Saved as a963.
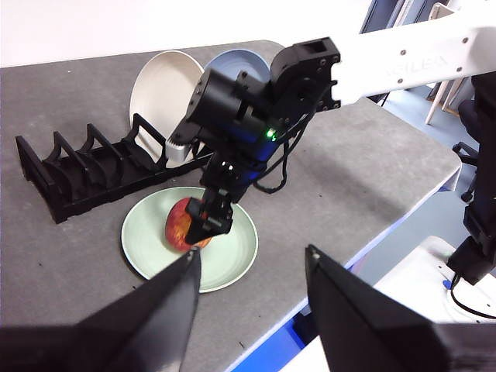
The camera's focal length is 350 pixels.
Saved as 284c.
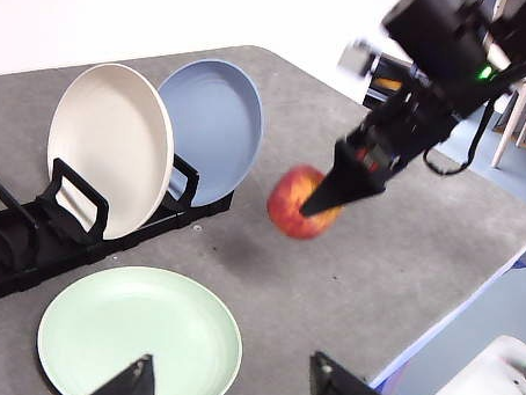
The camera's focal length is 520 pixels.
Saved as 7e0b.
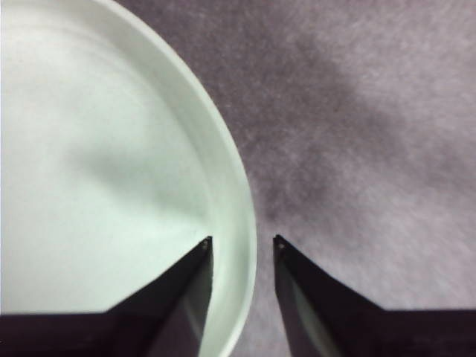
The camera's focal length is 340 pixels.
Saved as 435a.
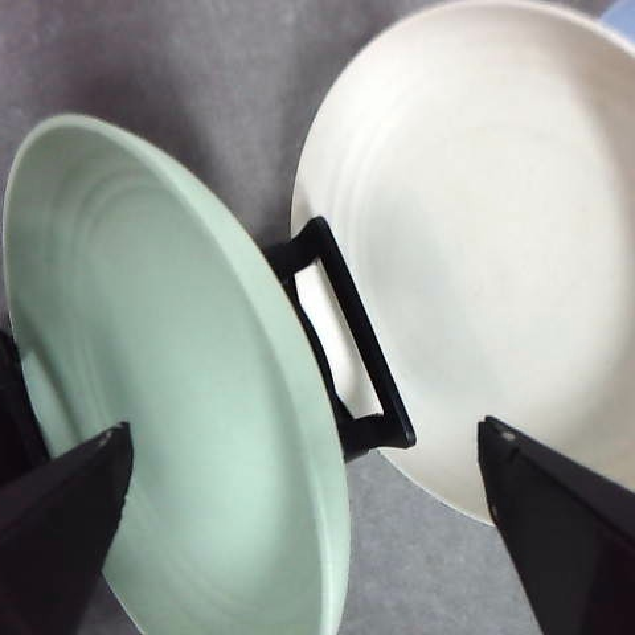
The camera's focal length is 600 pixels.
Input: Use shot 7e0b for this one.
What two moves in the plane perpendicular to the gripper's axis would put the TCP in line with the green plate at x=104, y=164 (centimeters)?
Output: Shift it 6.4 cm to the left and 2.3 cm up.
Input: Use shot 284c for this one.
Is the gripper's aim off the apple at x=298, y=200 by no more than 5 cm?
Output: no
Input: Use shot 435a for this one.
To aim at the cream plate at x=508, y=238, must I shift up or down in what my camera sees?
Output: Up, in the image.
